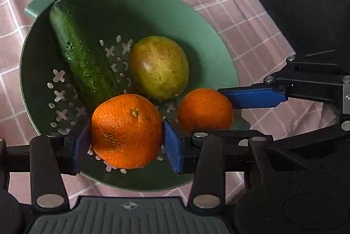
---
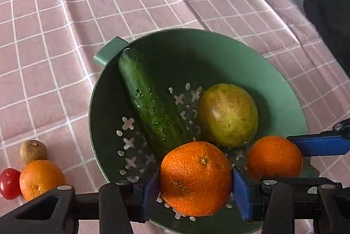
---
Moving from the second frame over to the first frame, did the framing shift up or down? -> down
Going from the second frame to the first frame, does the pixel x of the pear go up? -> no
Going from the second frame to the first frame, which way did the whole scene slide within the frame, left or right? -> left
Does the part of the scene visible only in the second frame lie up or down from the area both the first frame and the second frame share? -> up
